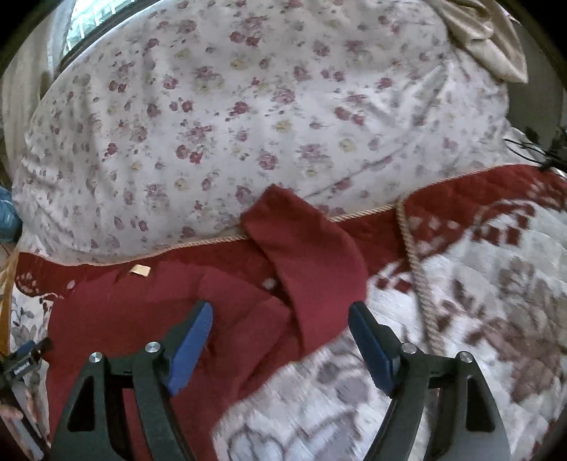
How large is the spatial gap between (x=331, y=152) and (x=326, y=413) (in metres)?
0.316

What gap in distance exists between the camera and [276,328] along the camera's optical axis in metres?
0.180

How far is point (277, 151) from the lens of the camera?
0.295m

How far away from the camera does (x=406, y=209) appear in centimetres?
27.9

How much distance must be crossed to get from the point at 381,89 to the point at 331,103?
10.2 centimetres

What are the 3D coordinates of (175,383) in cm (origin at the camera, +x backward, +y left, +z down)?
(-6.1, 3.8, 5.1)

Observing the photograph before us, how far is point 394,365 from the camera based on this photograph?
0.062 meters

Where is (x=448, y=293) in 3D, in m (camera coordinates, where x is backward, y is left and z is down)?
(-0.190, -0.193, 0.056)

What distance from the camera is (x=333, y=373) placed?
0.559ft

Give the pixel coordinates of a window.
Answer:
(95, 17)

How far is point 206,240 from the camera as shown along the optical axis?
344 millimetres

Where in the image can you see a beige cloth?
(486, 42)

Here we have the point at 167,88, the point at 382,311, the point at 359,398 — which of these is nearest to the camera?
the point at 359,398

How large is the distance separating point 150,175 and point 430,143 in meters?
0.468

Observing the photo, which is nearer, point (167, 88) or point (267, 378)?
point (267, 378)

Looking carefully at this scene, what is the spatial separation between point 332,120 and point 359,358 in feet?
1.025

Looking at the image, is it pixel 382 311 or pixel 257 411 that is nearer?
pixel 257 411

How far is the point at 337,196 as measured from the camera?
312 mm

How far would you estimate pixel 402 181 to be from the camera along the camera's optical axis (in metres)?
0.295
